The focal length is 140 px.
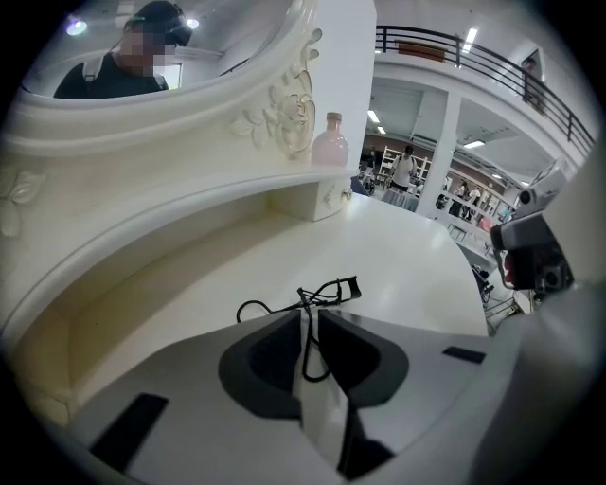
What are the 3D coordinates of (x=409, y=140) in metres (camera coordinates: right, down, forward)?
(3.159, -3.073, 3.234)

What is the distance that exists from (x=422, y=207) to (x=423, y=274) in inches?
105.38

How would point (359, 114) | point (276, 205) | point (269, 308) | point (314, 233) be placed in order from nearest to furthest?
point (269, 308), point (314, 233), point (276, 205), point (359, 114)

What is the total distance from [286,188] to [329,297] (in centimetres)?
19.9

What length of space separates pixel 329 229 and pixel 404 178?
2.95m

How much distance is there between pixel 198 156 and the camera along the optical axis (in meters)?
0.14

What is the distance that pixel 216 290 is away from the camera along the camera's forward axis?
0.12 metres

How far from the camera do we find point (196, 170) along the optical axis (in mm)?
146

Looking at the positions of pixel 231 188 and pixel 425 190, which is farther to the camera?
pixel 425 190

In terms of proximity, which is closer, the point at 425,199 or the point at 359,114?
the point at 359,114

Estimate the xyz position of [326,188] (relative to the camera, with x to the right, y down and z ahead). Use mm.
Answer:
(34, -89, 227)

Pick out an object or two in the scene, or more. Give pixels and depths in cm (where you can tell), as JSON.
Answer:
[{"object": "pink perfume bottle", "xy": [331, 141], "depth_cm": 24.5}, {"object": "black eyelash curler", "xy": [328, 289]}]

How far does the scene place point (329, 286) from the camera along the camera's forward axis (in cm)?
14.0

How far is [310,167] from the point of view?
21.5 centimetres

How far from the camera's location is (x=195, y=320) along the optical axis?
95 mm

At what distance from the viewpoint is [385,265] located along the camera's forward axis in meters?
0.17

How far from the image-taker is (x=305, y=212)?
0.811 ft

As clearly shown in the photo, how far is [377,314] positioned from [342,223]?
177mm
